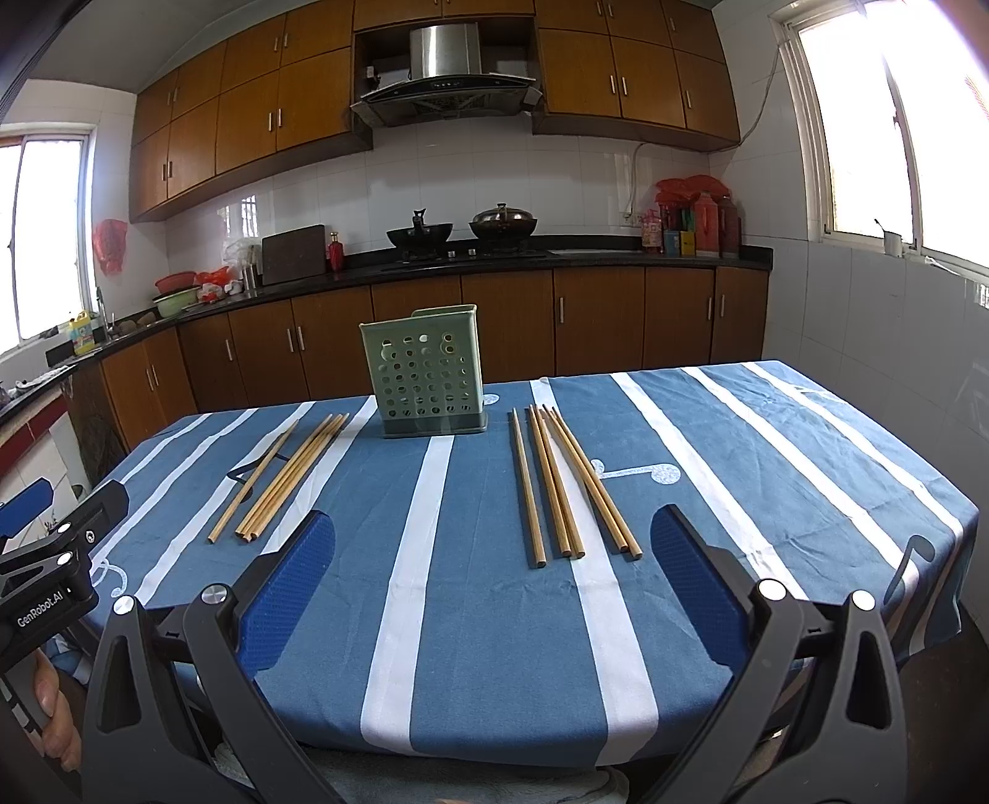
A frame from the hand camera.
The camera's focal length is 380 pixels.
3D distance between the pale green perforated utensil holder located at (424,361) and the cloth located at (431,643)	29.7 cm
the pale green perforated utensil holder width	12.8 cm
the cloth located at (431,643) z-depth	19.9 cm
